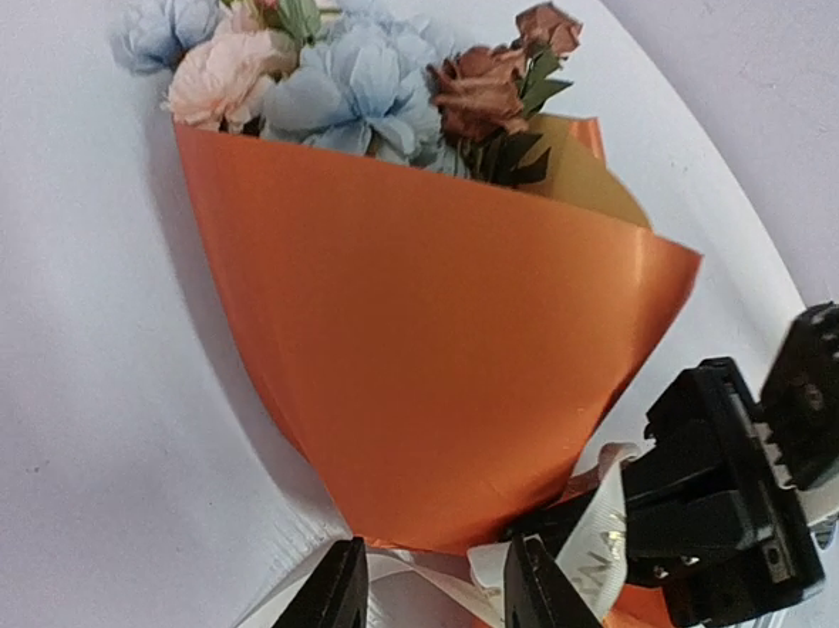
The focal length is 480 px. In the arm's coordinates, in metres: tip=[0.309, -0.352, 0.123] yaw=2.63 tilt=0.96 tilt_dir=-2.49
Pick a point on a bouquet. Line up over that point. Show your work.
Bouquet: at (447, 289)
Going straight down, the gripper lands at: (308, 529)
Offset right in the image ~ 0.007 m
Offset up in the image ~ 0.068 m
Image right, in the arm's axes = (cos(yaw), sin(yaw)) = (cos(2.63), sin(2.63)) = (-0.872, 0.490)
Image up, in the arm's axes = (-sin(yaw), cos(yaw)) = (-0.490, -0.872)
Move = offset right * image right + offset up * image up = 0.007 * (-0.872, 0.490) + 0.068 * (-0.490, -0.872) = (-0.039, -0.056) m
New position = tip + move = (0.309, -0.352) + (-0.039, -0.056) = (0.270, -0.408) m
Length of the move = sqrt((-0.039)**2 + (-0.056)**2) = 0.068 m
Lined up already (within 0.02 m)? 0.068 >= 0.02, so no
